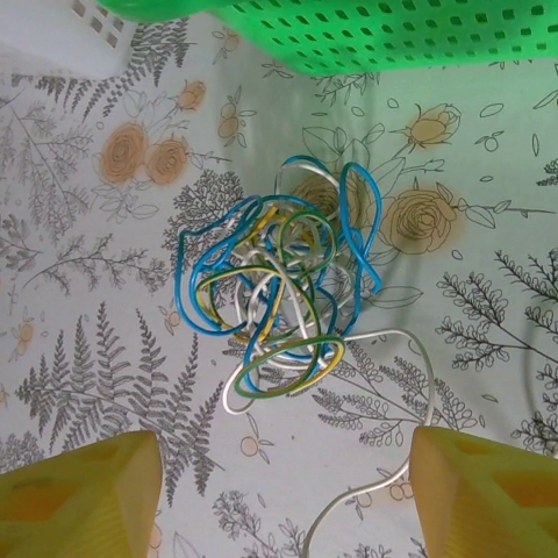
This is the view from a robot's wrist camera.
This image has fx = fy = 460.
Prompt: Say whether the arm needs to shift left or right to align with the green basket at (321,37).
Response: Right

Prompt: How far is the white basket at (42,37) laterally from where the fingertips are?
Response: Left by 12.4 cm

Prompt: Along the gripper's forward direction, how far do the fingertips have left to the white basket at (42,37)?
Response: 19.9 cm

